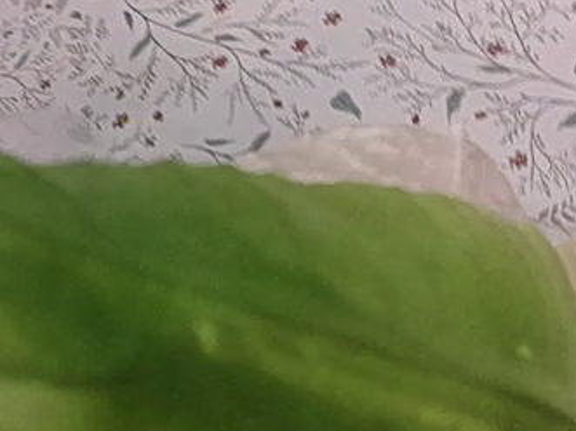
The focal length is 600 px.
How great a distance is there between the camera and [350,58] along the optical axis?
19.19 inches

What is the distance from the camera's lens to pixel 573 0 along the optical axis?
458 mm

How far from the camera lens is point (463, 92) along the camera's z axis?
1.460 ft

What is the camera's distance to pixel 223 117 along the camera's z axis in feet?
1.62

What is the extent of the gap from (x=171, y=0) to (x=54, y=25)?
0.499 feet

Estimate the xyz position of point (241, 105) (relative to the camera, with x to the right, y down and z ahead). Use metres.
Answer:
(-0.039, -0.093, 0.495)

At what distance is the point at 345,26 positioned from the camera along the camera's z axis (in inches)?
19.86

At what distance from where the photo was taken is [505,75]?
0.44 m

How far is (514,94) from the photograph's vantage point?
1.421 ft

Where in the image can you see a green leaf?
[164,419]

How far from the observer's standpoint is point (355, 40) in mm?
495

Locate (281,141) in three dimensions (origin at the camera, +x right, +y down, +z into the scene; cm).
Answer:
(-0.5, -5.8, 46.8)

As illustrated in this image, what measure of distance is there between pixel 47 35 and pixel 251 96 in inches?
11.52

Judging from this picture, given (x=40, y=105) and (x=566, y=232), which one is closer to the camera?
(x=566, y=232)

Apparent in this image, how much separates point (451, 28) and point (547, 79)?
93 millimetres

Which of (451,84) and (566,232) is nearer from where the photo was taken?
(566,232)

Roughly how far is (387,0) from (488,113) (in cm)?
15.1
